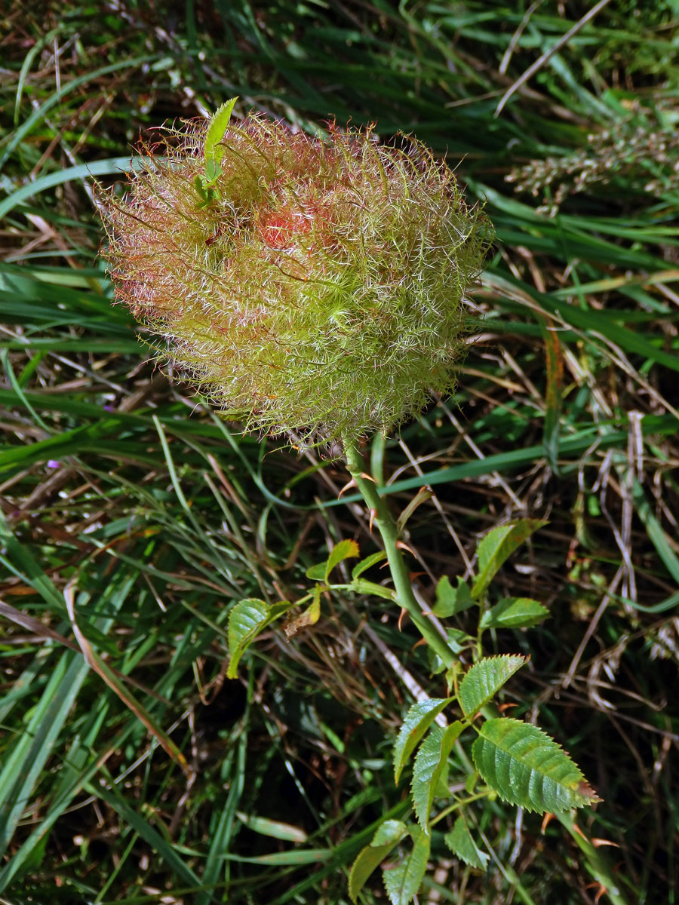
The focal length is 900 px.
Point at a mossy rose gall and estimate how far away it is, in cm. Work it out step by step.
Location: (300, 272)
Edge pixels: (102, 204), (461, 329)
Size in pixels = √((461 − 102)² + (329 − 204)²) = 380 px
True size ≈ 6.0 cm
Depth = focal length × true size / size in pixels = 900 × 6.0 / 380 = 14.2 cm
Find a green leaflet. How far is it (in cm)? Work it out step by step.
Location: (529, 768)
Edge pixels: (479, 734), (590, 804)
Size in pixels = √((590 − 479)² + (804 − 734)²) = 131 px
True size ≈ 2.3 cm
Depth = focal length × true size / size in pixels = 900 × 2.3 / 131 = 15.8 cm
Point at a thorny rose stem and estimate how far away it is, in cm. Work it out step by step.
Location: (394, 555)
Edge pixels: (348, 443), (445, 665)
Size in pixels = √((445 − 348)² + (665 − 443)²) = 242 px
True size ≈ 4.6 cm
Depth = focal length × true size / size in pixels = 900 × 4.6 / 242 = 17.1 cm
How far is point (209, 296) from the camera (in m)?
0.143
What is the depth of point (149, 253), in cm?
15.1
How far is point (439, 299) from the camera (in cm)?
14.5
